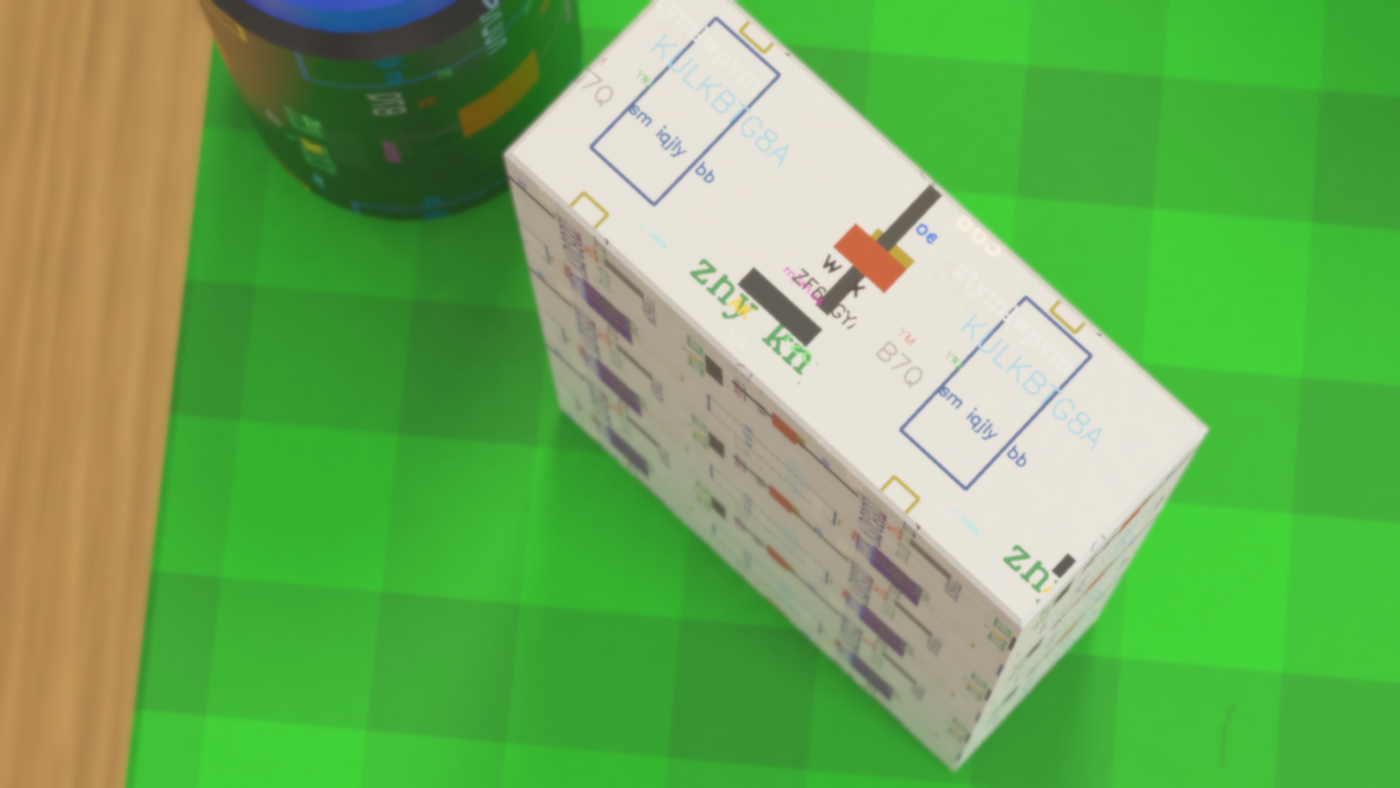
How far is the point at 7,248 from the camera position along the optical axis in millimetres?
1572

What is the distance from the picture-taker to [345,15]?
611 millimetres

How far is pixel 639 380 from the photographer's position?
62.4 cm

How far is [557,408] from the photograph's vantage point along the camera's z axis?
72.6 centimetres

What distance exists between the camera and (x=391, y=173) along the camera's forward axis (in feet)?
2.274

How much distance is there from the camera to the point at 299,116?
2.191ft

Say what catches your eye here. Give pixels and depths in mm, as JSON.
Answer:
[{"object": "box", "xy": [835, 369], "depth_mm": 545}]

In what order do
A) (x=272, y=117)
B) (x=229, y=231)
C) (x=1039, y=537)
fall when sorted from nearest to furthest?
(x=1039, y=537), (x=272, y=117), (x=229, y=231)

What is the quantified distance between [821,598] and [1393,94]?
15.1 cm

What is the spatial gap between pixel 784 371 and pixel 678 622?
0.179 m

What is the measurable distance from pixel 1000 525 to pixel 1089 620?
6.35 inches

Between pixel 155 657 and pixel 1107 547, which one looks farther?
pixel 155 657

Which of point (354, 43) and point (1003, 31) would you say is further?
point (1003, 31)

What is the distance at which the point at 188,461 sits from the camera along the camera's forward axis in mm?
724

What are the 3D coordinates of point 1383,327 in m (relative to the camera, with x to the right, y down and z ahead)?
(0.119, -0.012, 0.727)

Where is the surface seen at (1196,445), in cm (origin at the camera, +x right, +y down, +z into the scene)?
(6.5, 0.7, 55.1)

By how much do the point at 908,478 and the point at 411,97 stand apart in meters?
0.141

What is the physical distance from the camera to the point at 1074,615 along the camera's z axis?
0.636 m
